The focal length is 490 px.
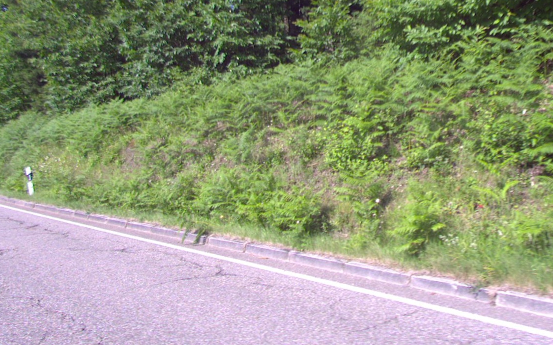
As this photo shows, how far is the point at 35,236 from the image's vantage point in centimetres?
1085

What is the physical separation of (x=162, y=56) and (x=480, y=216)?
54.3 feet

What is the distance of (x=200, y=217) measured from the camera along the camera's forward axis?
9.64 m

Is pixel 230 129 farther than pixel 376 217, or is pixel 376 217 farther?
pixel 230 129

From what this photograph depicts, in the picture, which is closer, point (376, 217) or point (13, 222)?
point (376, 217)

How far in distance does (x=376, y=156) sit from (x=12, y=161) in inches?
806

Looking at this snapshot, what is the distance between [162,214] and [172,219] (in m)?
1.14

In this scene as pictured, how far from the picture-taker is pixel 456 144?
23.2 feet

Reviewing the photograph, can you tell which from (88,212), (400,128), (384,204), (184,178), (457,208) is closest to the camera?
(457,208)

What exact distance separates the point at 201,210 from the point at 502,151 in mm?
5408

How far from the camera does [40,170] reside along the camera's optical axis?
19466 millimetres

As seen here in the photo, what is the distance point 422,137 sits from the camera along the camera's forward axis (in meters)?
7.42

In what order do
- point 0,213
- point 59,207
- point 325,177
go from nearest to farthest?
point 325,177 → point 59,207 → point 0,213

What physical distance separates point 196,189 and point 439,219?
5.81 m

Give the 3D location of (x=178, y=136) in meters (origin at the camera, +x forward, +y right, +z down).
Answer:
(13.80, -2.64, -0.98)

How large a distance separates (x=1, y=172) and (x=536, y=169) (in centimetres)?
2197

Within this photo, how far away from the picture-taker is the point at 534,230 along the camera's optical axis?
5.00 meters

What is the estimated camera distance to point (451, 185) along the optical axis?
6.43 meters

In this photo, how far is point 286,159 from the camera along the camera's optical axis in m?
9.46

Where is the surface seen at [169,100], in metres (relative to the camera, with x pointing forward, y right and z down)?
(14.60, -3.04, -2.05)

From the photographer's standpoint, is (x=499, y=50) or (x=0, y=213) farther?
(x=0, y=213)

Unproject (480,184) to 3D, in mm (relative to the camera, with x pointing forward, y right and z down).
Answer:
(6222, 2684, 154)

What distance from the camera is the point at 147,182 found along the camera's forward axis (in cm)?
1179
